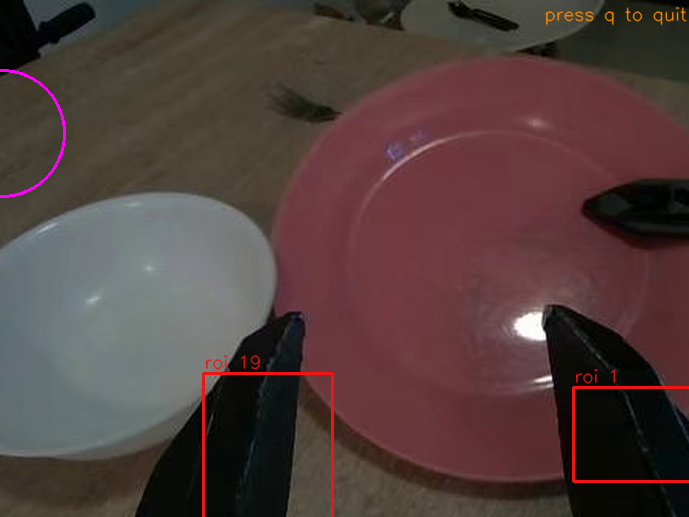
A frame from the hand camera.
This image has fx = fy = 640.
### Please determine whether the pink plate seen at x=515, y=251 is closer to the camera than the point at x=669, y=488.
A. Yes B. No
B

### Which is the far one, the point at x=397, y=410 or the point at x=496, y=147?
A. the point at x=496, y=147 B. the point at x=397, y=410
A

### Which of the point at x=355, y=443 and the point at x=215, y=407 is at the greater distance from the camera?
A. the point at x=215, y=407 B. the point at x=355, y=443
B

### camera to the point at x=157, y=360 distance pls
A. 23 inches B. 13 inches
B

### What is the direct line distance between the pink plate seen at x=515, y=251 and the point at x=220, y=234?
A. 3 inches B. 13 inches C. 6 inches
C

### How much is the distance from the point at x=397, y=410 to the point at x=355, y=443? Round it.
1 inch

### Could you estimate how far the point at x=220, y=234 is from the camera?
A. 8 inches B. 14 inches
B

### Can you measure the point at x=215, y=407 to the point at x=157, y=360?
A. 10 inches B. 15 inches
A

